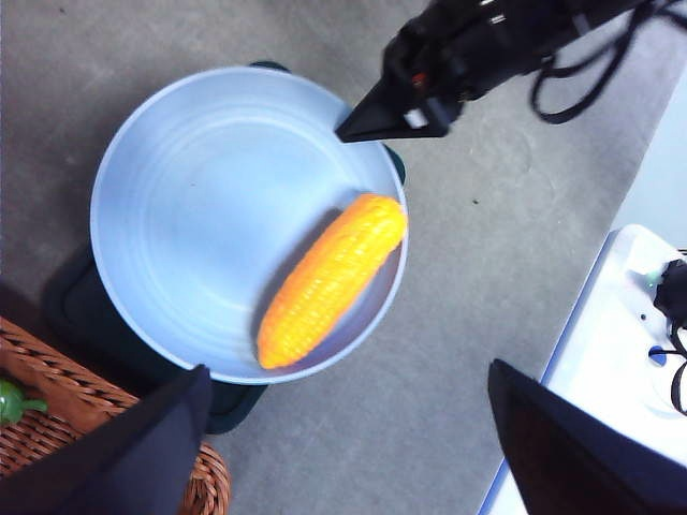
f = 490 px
> the camera and the corn at pixel (x=331, y=277) more than 45 centimeters apart? Return a boolean.
false
> Need the farther of the surface at (x=636, y=94) and the wicker basket at pixel (x=43, y=430) from the camera.
the surface at (x=636, y=94)
> Estimate how far from the lens the light-blue plate at pixel (x=205, y=205) is.
36.7 centimeters
> The surface at (x=43, y=464) — depth?
7.8 centimeters
